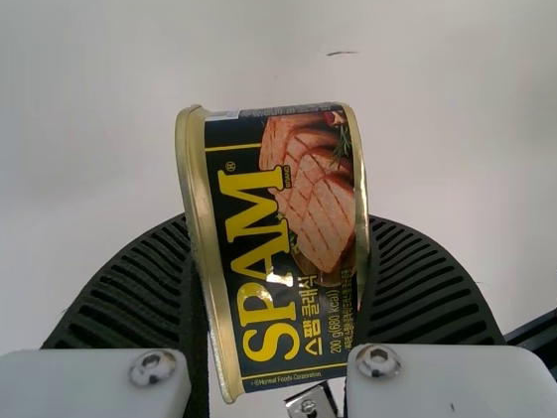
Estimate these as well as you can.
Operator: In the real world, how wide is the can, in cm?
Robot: 4.8
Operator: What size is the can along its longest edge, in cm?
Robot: 8.0
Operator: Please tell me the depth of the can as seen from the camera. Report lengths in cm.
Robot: 10.2
